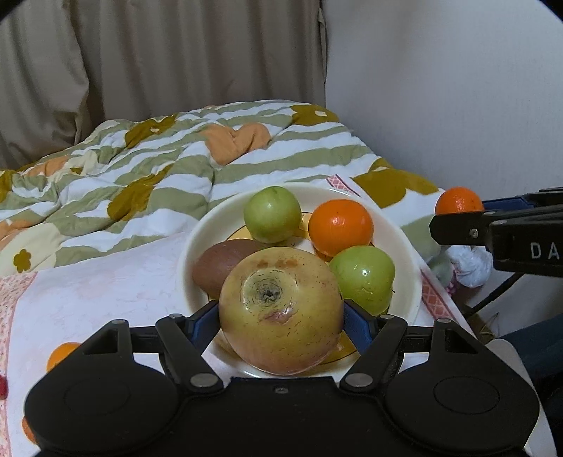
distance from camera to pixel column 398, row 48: 616 mm
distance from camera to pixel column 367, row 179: 507 mm
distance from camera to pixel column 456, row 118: 545 mm
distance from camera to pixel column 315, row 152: 722 mm
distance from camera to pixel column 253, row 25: 898 mm
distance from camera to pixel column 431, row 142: 672 mm
